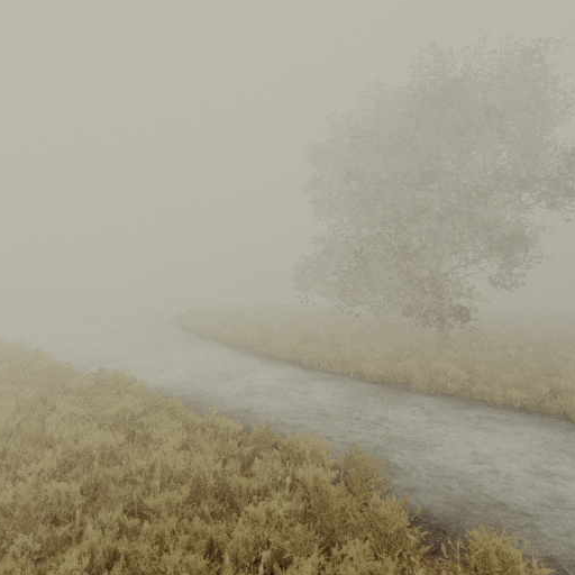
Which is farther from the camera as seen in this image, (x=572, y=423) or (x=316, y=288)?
(x=316, y=288)

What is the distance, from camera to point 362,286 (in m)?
20.4

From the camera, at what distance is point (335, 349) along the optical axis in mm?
14420

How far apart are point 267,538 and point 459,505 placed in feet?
10.2

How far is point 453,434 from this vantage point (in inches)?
331

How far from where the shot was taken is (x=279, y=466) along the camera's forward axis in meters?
5.46

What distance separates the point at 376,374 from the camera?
481 inches

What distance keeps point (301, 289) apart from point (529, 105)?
16.3m

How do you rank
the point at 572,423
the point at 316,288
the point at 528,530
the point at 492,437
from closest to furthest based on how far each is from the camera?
the point at 528,530, the point at 492,437, the point at 572,423, the point at 316,288

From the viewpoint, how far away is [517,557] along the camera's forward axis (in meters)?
3.73

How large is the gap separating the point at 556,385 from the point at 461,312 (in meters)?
6.20

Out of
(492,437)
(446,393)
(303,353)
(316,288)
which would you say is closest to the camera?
(492,437)

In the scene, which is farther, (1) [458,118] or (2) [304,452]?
(1) [458,118]

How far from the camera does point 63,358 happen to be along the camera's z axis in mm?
13729

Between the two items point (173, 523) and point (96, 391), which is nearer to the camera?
point (173, 523)

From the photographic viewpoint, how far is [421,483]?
6.26 m

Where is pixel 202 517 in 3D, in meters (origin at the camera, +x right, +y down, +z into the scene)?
(-1.12, 3.00, 4.80)

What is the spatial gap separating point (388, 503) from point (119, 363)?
11.6m

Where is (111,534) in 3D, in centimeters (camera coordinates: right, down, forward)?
(-202, 282, 416)

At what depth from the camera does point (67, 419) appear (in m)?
7.09

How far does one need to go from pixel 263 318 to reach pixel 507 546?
22043mm

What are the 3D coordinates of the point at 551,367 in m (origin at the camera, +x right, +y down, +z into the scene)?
(8.78, 2.66, 12.54)
